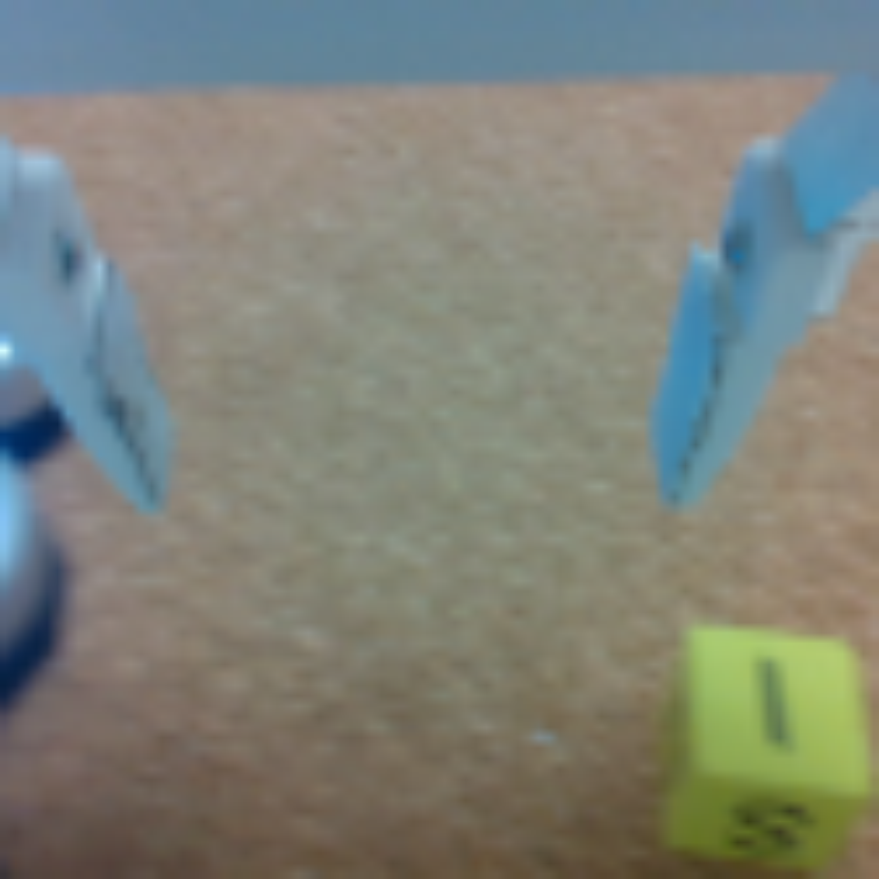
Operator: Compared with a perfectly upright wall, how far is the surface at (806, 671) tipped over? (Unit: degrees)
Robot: 89°
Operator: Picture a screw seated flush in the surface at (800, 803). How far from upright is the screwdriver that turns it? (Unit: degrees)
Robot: 84°
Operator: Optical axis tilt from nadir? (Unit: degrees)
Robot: 42°
